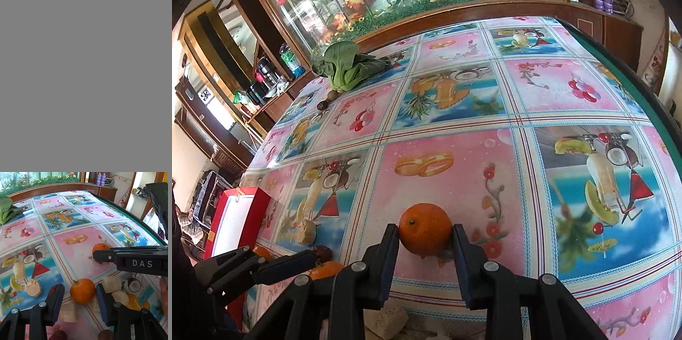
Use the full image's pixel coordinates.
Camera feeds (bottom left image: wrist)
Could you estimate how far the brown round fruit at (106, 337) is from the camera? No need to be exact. About 3in.
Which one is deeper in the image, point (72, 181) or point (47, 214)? Looks like point (72, 181).
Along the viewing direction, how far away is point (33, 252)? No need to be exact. 7in or so.
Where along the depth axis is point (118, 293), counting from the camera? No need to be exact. Roughly 5in.
